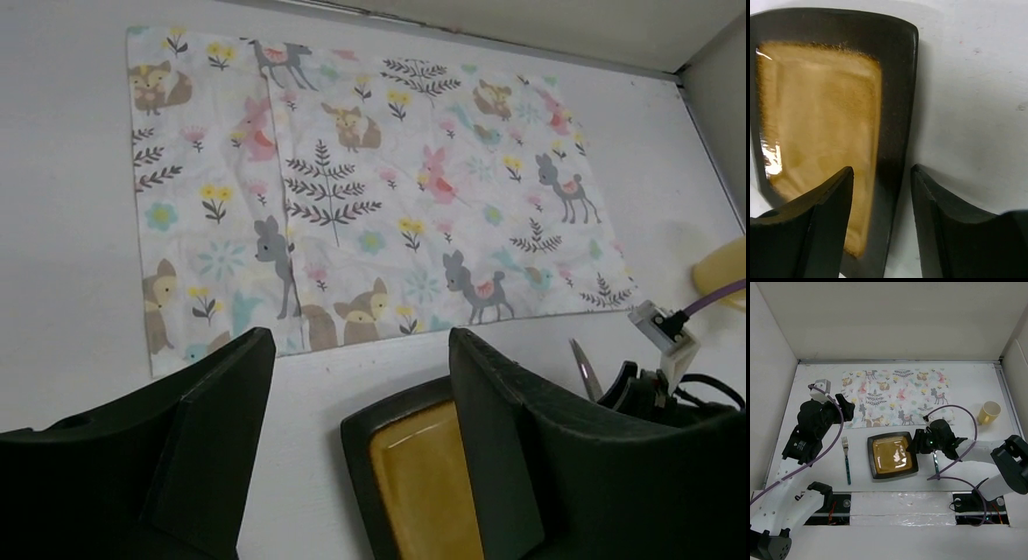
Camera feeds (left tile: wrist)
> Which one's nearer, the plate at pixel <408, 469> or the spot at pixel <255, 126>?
the plate at pixel <408, 469>
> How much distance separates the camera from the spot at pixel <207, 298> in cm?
38.5 centimeters
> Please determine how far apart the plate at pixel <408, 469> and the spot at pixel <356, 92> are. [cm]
40.2 centimeters
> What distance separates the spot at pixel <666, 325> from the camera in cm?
35.9 centimeters
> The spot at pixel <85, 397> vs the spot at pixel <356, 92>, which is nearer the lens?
the spot at pixel <85, 397>
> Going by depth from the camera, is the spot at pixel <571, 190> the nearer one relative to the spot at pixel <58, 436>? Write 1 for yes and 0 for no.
0
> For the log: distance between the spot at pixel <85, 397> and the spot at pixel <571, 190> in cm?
57.0 centimeters
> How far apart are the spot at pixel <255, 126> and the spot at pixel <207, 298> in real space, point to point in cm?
18.8 centimeters
